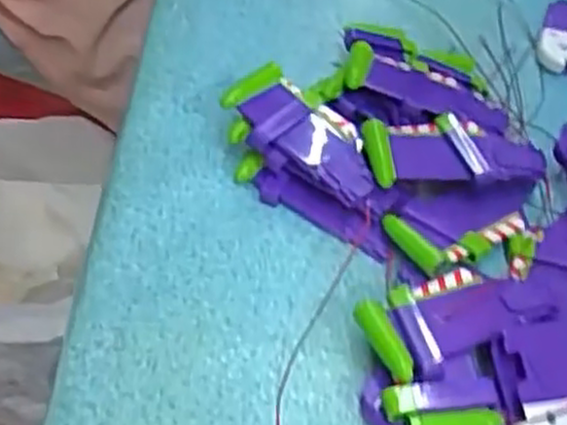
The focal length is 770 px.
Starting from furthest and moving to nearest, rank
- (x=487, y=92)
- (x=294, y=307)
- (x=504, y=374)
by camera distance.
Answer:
(x=487, y=92) → (x=294, y=307) → (x=504, y=374)

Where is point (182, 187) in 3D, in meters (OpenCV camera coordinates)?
(-0.050, -0.013, 0.392)

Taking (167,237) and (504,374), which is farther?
(167,237)

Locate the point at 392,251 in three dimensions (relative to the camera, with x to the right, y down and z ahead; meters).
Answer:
(0.052, 0.019, 0.368)

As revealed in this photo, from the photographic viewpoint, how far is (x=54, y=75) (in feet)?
2.424

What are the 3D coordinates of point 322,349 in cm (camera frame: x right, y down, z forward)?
(1.7, 6.0, 34.2)

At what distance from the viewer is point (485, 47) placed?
0.458 meters

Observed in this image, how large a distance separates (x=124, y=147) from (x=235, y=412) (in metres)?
0.154

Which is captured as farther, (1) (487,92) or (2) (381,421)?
(1) (487,92)

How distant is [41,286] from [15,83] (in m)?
0.219

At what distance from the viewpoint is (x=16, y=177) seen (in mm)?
875

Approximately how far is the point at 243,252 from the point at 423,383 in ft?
0.356

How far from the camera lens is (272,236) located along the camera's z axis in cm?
37.6

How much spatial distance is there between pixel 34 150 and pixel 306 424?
62.3cm

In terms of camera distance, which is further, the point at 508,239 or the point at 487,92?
the point at 487,92

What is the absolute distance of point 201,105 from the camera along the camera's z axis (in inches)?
16.71

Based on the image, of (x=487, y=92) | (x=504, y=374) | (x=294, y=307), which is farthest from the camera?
(x=487, y=92)

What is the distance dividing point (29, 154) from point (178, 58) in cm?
47.0

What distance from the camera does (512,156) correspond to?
1.238ft

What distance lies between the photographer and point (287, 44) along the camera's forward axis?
458 mm

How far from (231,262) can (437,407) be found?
118 mm

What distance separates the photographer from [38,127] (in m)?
0.843

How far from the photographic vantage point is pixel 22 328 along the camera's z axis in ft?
2.282
